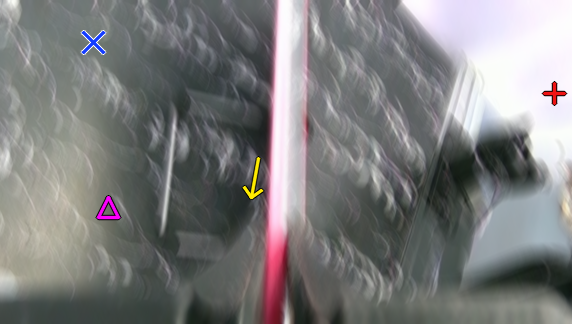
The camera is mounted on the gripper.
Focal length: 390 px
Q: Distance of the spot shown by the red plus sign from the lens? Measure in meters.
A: 0.787 m
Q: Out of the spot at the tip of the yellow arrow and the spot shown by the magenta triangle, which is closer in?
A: The spot shown by the magenta triangle
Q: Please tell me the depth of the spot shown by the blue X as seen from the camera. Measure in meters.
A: 0.379 m
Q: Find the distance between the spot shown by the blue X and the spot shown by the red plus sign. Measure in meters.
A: 0.830 m
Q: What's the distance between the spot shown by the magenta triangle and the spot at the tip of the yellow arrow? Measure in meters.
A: 0.145 m
